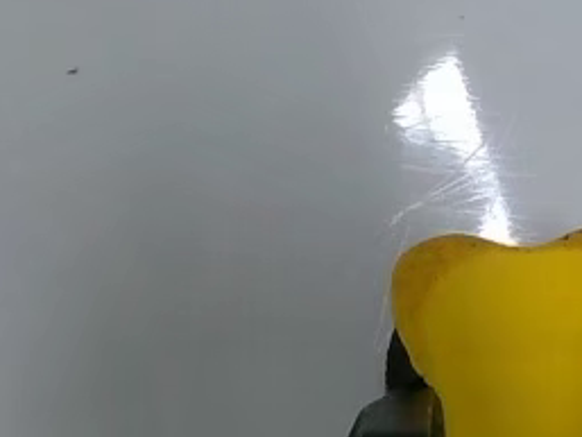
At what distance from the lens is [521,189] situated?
0.433 feet

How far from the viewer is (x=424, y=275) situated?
0.338 ft

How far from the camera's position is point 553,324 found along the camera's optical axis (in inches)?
3.67

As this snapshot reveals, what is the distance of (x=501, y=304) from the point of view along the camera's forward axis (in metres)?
0.096

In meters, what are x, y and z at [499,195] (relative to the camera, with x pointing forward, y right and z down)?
(0.132, 0.031, -0.003)

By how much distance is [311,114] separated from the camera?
0.144 meters

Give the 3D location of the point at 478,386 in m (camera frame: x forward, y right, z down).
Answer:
(0.092, 0.020, 0.018)

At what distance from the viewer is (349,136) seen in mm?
141

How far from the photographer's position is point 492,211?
13.1 cm

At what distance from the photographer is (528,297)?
96 millimetres

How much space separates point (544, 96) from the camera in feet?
0.448

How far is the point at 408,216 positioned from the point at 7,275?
0.196ft

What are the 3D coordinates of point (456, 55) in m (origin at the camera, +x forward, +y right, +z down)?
(0.142, 0.026, -0.026)
